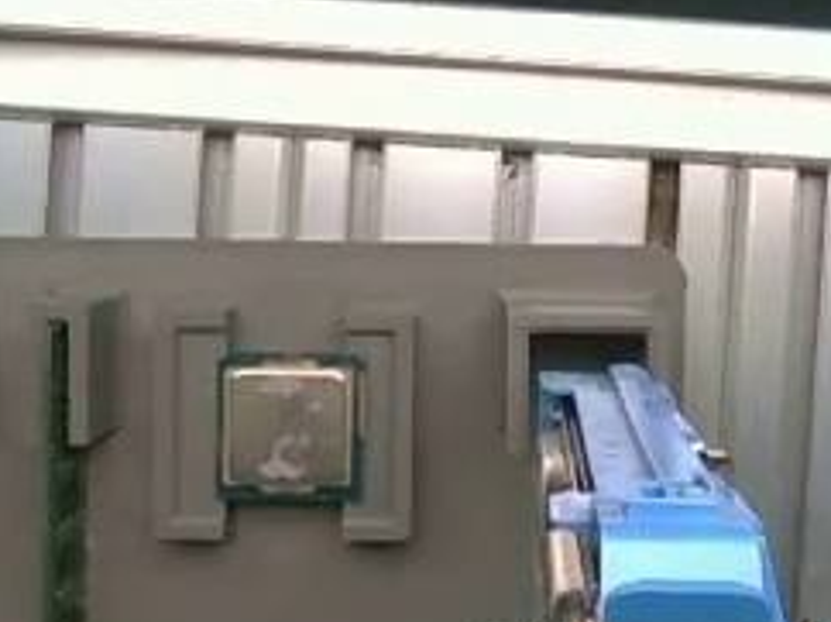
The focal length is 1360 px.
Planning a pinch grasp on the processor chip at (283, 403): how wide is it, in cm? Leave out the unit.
3.4
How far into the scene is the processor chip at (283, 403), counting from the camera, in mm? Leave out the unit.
341
